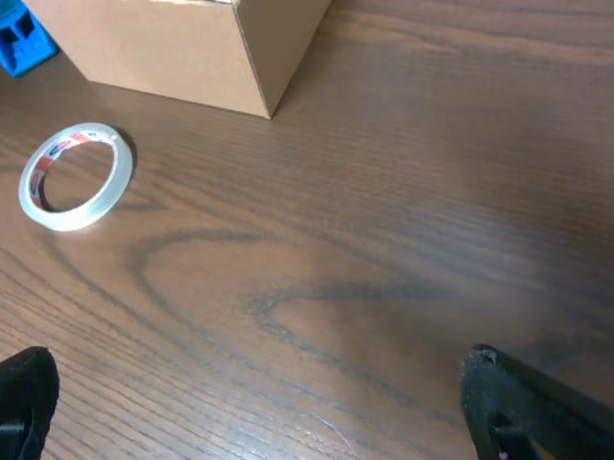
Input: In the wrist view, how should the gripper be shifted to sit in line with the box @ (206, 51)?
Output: left 3.4 cm, up 6.4 cm
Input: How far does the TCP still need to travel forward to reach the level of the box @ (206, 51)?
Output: 22.8 cm
